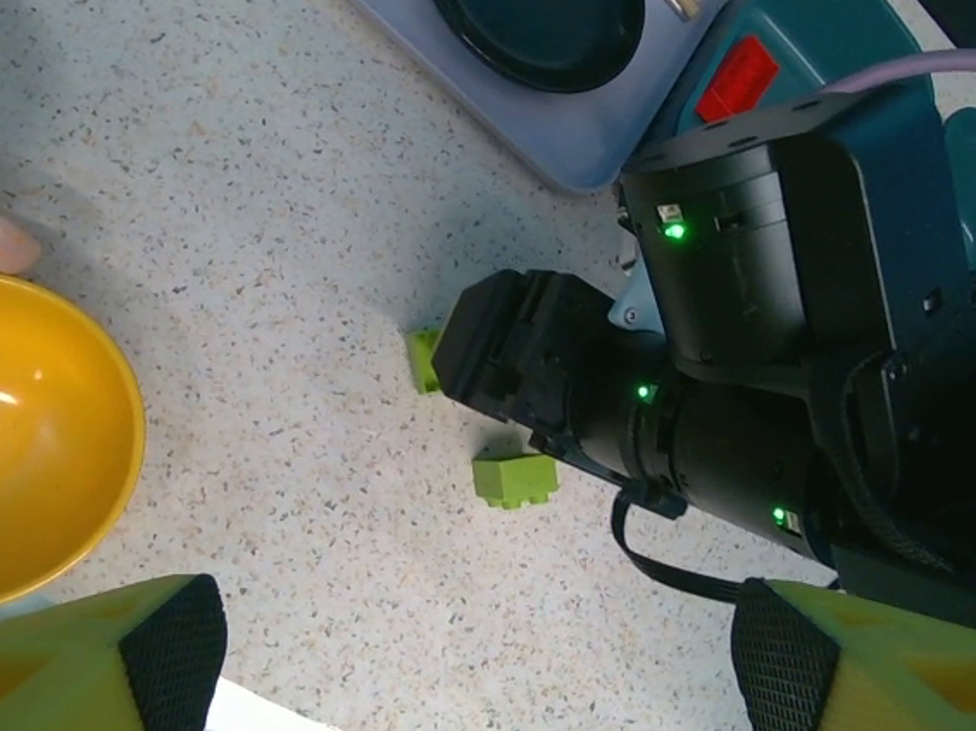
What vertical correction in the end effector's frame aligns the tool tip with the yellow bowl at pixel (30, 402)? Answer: Down: 2.3 inches.
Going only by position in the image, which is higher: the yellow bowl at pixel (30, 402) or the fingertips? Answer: The yellow bowl at pixel (30, 402).
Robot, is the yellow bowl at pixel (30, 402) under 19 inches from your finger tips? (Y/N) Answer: Y.
